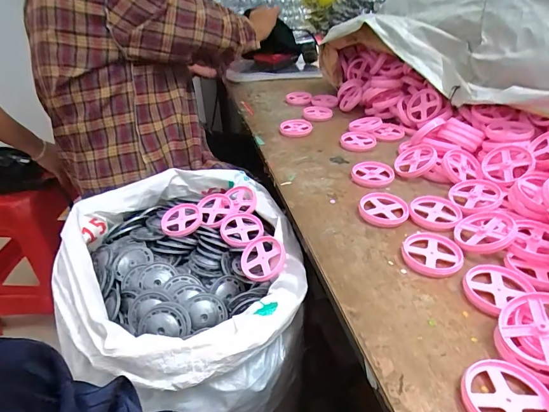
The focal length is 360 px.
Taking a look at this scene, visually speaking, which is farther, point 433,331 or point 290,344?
point 290,344

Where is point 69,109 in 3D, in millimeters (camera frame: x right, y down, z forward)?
(-388, -182, 686)

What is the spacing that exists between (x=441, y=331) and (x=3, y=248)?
1.25 metres

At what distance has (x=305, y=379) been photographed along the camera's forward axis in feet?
3.10

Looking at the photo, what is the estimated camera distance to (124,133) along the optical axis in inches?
29.15

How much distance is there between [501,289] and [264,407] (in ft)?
1.02

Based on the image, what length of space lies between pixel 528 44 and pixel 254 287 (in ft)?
1.79

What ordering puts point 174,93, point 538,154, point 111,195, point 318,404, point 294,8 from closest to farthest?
point 538,154, point 111,195, point 174,93, point 318,404, point 294,8

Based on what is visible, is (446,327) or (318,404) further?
(318,404)

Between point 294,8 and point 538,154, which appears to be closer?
point 538,154

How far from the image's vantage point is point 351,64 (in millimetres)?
888

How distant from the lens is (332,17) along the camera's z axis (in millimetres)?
1475

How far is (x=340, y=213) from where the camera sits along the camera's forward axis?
1.649 feet

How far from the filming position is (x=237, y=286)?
1.651 feet

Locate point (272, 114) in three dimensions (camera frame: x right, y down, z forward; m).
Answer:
(-0.005, -0.213, 0.841)

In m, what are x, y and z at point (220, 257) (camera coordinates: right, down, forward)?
(-0.080, 0.076, 0.531)

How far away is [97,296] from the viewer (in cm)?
41.6

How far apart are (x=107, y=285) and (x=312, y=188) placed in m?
0.33

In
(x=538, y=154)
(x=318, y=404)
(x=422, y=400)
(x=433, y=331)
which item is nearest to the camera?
(x=422, y=400)

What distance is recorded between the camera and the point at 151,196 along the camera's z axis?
0.64 m

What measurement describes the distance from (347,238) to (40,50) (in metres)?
0.69

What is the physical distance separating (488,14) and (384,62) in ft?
0.76

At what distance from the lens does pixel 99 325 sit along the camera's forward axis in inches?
15.31
